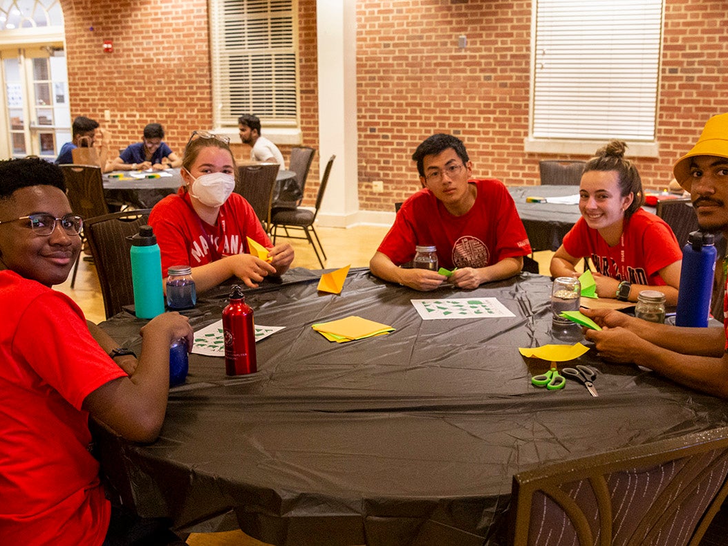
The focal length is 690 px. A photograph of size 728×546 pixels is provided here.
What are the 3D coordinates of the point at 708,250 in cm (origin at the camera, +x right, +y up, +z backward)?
(88, 6, -172)

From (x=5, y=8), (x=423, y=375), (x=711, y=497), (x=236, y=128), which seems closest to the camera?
(x=711, y=497)

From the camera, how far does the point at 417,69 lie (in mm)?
7501

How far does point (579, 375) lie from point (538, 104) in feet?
19.9

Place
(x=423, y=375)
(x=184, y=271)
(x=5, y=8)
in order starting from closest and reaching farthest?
(x=423, y=375) → (x=184, y=271) → (x=5, y=8)

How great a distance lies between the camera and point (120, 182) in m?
5.50

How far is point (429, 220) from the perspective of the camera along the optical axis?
2766 mm

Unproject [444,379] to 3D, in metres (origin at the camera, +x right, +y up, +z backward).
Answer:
(0.18, -0.24, -1.56)

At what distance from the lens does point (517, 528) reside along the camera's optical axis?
0.90 m

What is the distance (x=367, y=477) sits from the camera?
1148 millimetres

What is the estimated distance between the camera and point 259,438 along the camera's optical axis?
1289 mm

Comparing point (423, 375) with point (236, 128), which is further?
point (236, 128)

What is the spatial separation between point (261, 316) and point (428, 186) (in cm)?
96

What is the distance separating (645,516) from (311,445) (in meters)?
0.58

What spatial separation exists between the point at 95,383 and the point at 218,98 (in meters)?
7.87

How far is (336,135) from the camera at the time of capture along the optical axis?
25.4 feet

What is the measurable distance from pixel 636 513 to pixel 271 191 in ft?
14.8

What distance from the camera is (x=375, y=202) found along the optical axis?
8.10 metres

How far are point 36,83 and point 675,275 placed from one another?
1031 centimetres

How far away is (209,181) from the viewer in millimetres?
2447

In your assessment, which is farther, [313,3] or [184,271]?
[313,3]

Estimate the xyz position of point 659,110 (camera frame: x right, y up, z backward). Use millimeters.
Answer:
(2866, 1574, -6561)

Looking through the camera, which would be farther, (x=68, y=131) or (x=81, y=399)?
(x=68, y=131)
